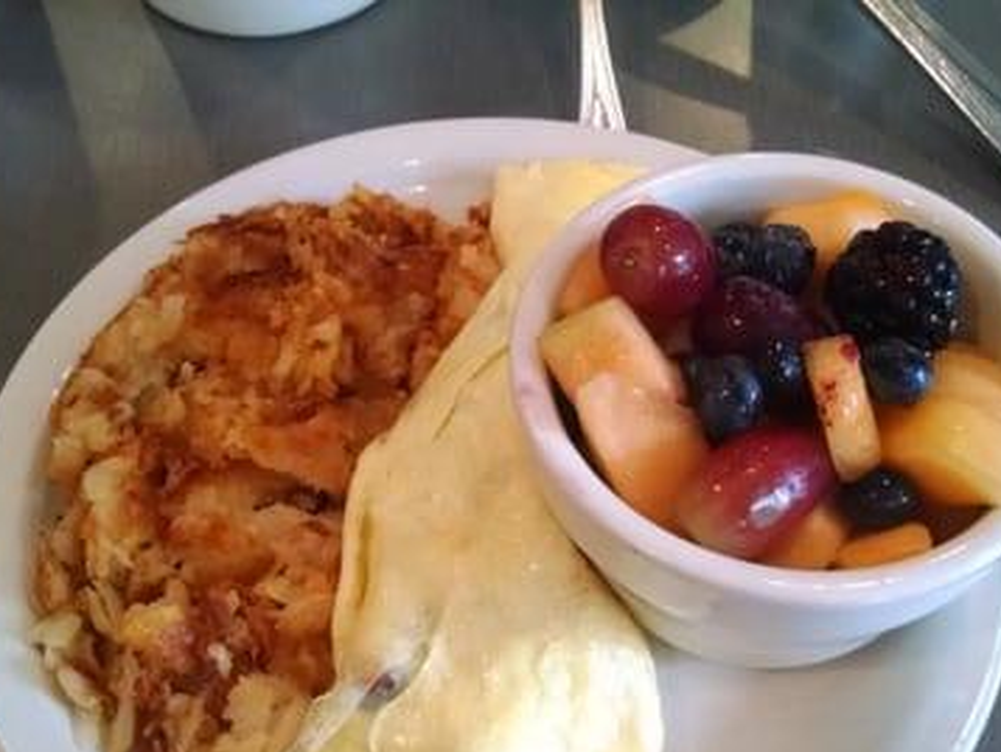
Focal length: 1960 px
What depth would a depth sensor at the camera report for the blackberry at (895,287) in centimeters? 38.4
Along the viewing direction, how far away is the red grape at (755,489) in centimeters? 36.4
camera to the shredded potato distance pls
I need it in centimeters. 43.4
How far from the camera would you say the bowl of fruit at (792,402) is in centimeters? 38.2
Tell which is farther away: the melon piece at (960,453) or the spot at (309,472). spot at (309,472)
